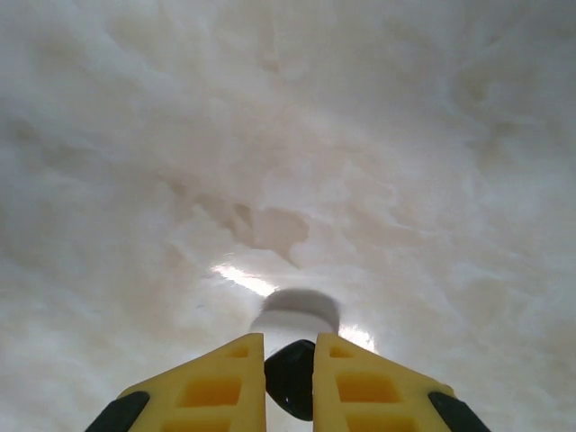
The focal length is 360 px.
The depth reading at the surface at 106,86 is 0.18m.
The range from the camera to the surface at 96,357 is 0.23m.
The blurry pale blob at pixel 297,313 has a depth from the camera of 0.19m.
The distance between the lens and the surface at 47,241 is 0.21m.
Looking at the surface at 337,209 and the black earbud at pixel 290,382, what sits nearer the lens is the black earbud at pixel 290,382.
